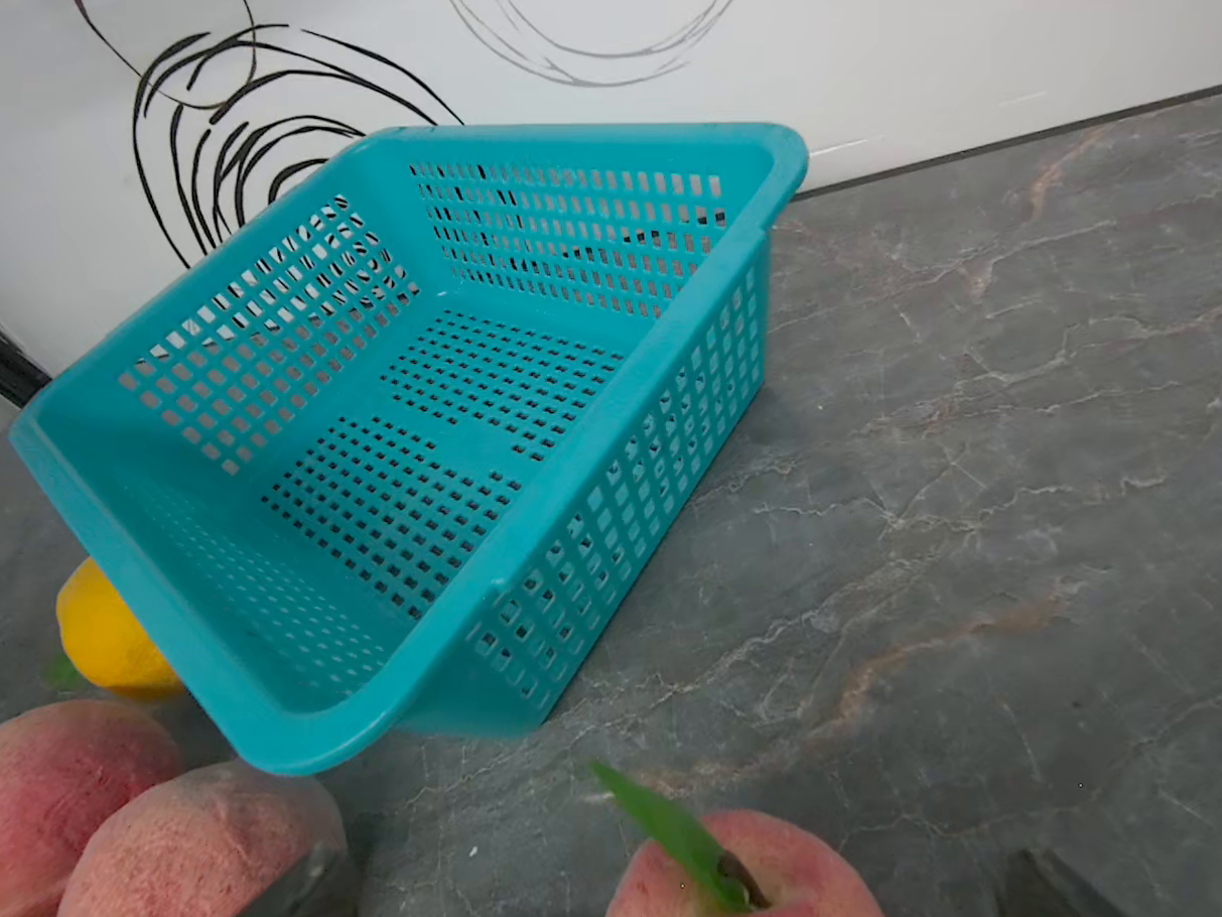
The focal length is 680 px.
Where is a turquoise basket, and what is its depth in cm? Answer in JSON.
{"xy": [374, 456], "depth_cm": 40.2}
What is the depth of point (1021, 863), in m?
0.089
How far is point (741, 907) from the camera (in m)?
0.150
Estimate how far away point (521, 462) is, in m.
0.355
